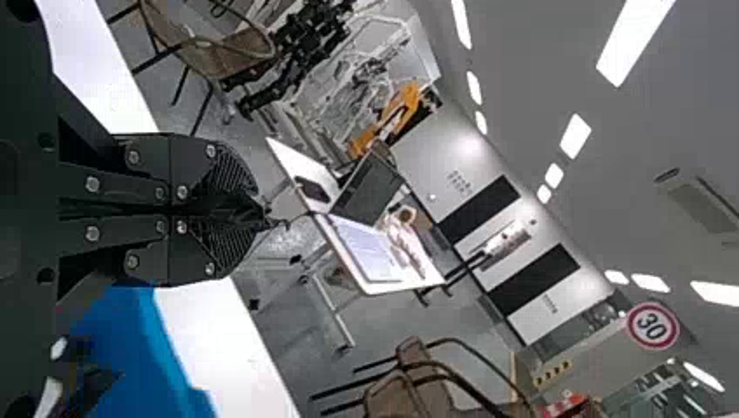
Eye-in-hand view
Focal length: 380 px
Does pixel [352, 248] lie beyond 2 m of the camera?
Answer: No
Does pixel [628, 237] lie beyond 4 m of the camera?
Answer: Yes
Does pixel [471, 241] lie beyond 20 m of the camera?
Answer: No
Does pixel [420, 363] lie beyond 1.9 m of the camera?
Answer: No
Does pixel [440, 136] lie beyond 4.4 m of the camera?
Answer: Yes
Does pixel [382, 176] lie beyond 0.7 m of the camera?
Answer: Yes
